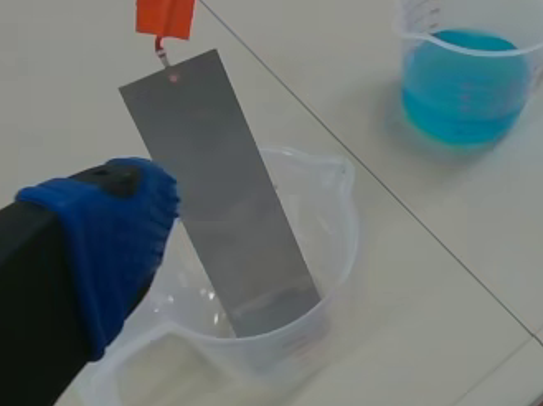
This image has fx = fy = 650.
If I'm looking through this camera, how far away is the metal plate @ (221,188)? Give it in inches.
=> 11.5
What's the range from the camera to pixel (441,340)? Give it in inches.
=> 12.7
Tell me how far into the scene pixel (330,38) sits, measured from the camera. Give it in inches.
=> 17.5
